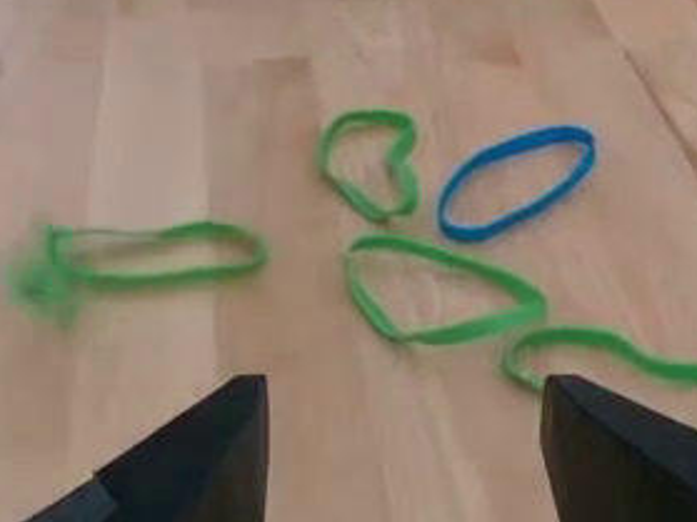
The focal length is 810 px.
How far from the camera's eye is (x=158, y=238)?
11.76 inches

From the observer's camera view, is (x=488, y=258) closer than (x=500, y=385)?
No

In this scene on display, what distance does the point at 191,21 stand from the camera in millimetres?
392

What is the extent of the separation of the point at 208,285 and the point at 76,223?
63 millimetres

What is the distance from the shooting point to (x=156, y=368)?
261 millimetres

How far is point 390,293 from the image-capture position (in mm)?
278

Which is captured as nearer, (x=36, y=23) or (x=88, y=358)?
(x=88, y=358)

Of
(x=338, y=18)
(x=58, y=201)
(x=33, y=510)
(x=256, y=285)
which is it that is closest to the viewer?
(x=33, y=510)

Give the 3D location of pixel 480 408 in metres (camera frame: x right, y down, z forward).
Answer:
(0.040, 0.045, 0.247)

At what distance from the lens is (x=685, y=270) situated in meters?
0.281

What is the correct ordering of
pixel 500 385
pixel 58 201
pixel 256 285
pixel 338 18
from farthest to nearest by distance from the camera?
pixel 338 18 > pixel 58 201 > pixel 256 285 > pixel 500 385

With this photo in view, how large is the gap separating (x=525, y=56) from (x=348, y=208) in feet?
0.401

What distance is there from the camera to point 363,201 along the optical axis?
12.06 inches

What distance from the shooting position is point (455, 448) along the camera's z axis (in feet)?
0.785

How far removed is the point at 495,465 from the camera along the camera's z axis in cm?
23.5

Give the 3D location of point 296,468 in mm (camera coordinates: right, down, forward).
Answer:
(-16, 61, 236)

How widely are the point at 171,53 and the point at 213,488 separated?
13.00 inches

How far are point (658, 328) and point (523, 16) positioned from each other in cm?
18.3

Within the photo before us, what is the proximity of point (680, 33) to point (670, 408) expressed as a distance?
20.3 cm

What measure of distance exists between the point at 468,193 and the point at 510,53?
92mm

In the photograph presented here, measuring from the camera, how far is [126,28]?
38.9 centimetres

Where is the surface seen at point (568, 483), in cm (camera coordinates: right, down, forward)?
(2.7, 2.7, 9.8)
